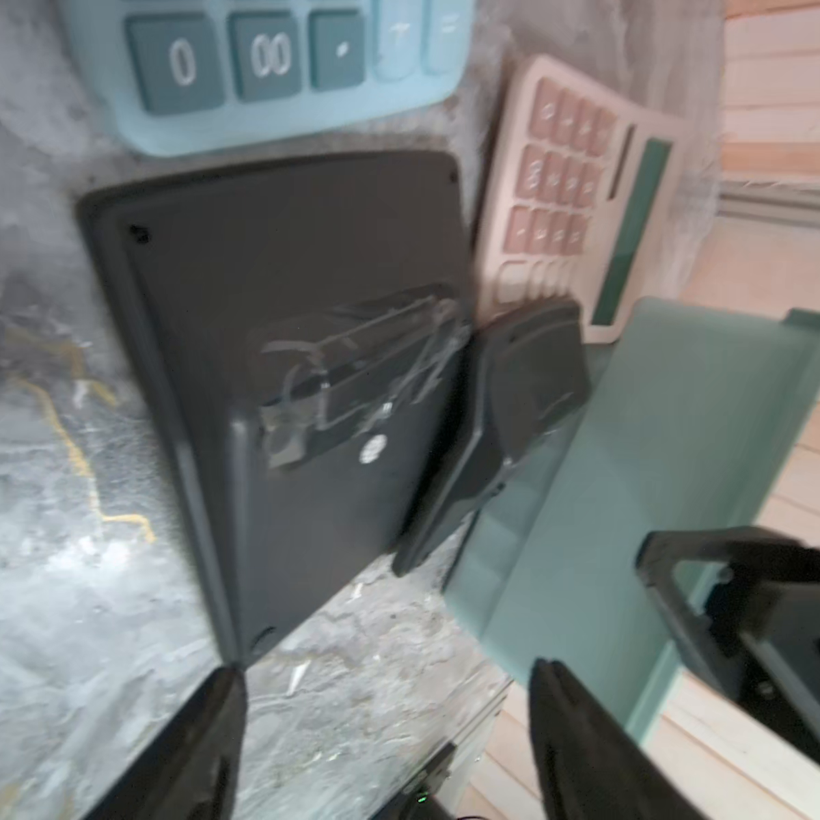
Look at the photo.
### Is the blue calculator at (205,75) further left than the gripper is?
Yes

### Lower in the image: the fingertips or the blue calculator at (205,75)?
The fingertips are lower in the image.

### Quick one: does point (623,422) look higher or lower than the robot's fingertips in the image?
Point (623,422) is higher in the image.

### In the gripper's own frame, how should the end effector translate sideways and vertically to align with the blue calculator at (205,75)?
Move 37 millimetres left and 104 millimetres up.

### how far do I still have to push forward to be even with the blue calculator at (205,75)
50 millimetres along the approach axis.

